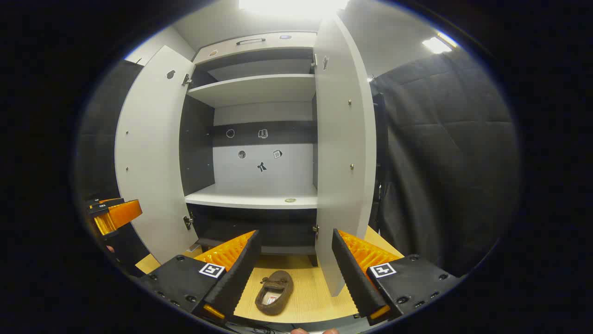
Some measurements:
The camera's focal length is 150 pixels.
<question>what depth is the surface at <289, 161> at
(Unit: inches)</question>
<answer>27.2 in.</answer>
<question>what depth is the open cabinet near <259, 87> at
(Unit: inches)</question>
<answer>17.8 in.</answer>
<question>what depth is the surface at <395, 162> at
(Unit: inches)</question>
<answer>33.6 in.</answer>
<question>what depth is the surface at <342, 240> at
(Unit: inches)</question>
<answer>4.6 in.</answer>
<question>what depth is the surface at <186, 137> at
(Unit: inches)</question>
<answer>16.2 in.</answer>
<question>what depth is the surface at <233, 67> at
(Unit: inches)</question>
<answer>17.0 in.</answer>
